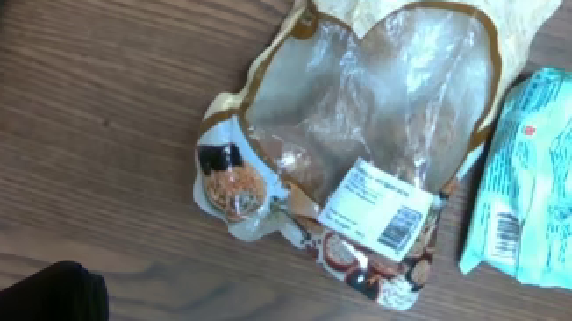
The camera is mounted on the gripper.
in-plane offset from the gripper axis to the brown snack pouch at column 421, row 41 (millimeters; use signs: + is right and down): [26, 30]
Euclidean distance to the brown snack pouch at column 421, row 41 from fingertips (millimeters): 203
